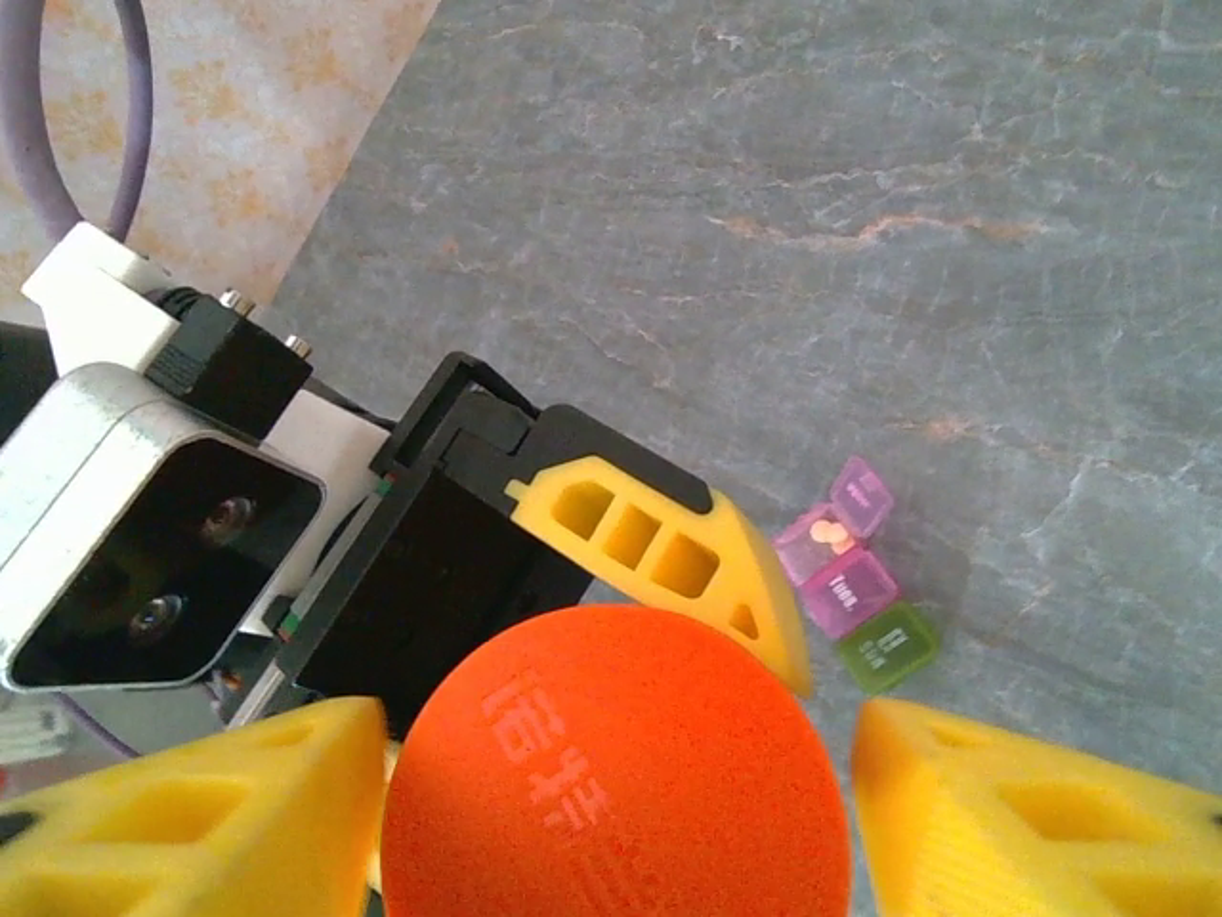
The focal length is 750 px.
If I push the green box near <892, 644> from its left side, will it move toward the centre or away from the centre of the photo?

Away from the centre

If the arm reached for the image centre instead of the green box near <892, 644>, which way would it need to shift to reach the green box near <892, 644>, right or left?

Right

